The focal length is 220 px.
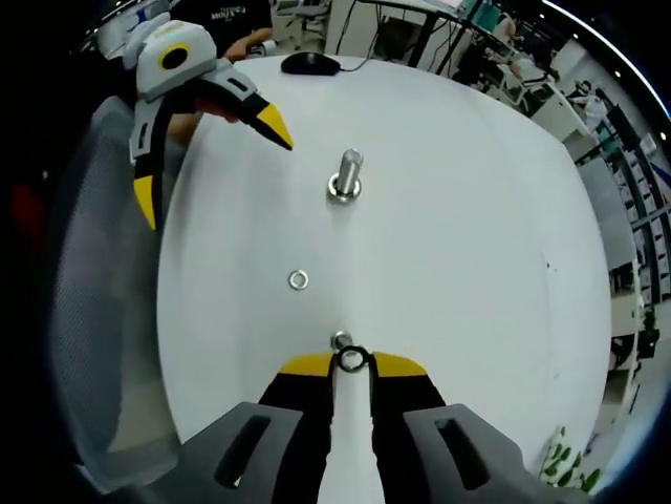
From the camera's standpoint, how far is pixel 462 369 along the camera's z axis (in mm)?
210

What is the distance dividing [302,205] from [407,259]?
0.128 meters

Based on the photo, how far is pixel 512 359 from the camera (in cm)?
22.0

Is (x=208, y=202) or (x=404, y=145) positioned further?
(x=404, y=145)

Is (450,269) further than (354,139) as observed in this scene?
No

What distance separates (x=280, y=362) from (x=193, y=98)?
291mm

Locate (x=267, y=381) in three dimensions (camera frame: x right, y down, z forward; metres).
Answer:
(-0.073, 0.121, 0.183)

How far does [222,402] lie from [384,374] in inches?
7.53

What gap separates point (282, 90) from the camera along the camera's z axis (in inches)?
11.15

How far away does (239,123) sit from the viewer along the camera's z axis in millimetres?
255

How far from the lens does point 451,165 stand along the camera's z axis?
0.928ft

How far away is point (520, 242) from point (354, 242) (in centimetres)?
27.3

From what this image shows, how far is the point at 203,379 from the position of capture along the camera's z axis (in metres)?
0.172

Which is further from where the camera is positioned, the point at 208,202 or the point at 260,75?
the point at 260,75

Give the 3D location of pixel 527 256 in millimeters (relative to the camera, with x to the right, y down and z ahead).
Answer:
(297, -1, 266)

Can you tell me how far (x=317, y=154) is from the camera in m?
0.253

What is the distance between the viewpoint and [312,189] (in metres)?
0.240

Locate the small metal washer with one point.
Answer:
[351,360]
